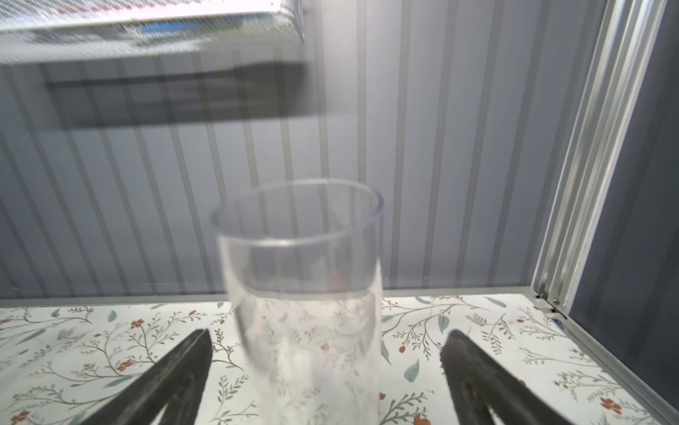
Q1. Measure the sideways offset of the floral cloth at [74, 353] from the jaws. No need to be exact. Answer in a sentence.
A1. Centering the tool tip on the floral cloth calls for a sideways translation of 343 mm to the left.

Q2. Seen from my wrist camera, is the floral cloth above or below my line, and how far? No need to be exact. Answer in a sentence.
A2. Looking through the wrist camera, the vertical separation between the gripper's forward line and the floral cloth is 226 mm down.

